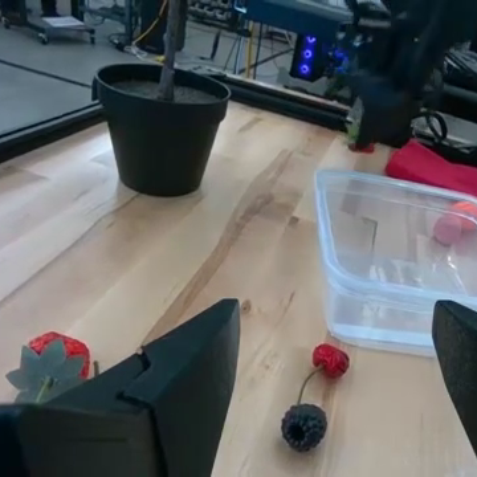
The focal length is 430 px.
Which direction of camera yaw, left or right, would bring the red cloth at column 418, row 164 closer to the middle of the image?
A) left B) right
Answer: B
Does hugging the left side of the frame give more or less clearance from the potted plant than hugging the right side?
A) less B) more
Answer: A
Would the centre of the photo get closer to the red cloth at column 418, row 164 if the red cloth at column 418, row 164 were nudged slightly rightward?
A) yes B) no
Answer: B
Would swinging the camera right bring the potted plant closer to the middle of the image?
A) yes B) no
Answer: B
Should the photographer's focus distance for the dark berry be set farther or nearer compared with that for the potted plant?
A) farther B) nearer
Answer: B
